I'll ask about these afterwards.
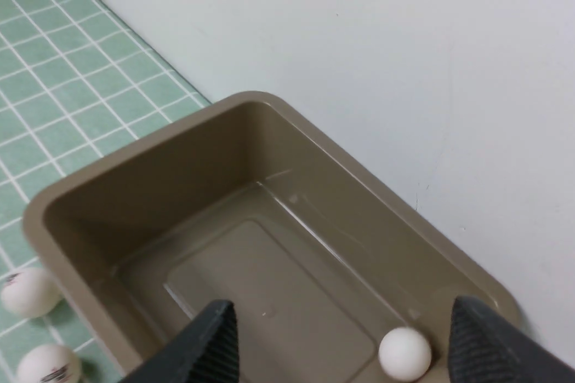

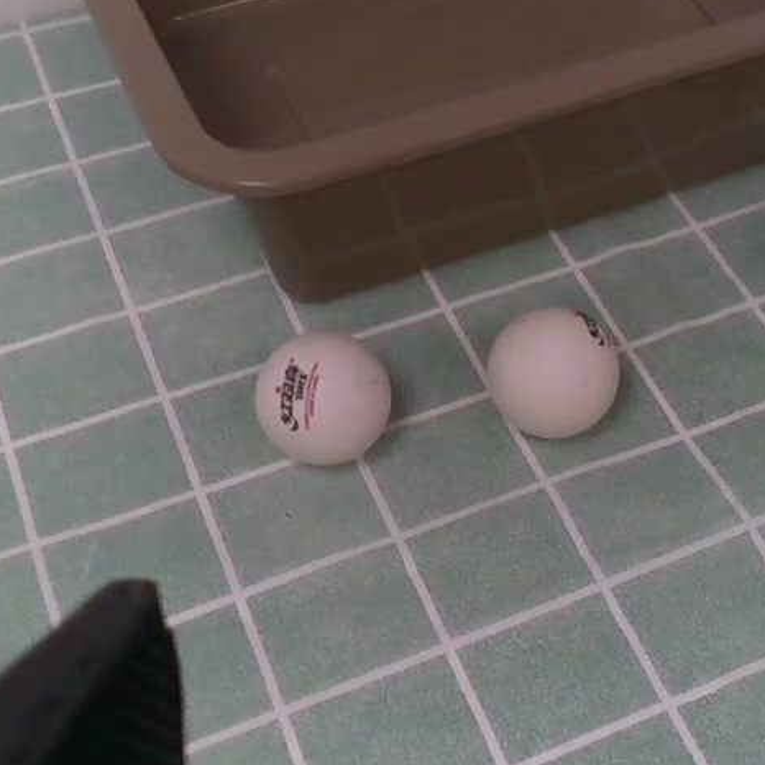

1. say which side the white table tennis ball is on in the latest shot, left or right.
Right.
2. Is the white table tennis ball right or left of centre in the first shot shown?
Right.
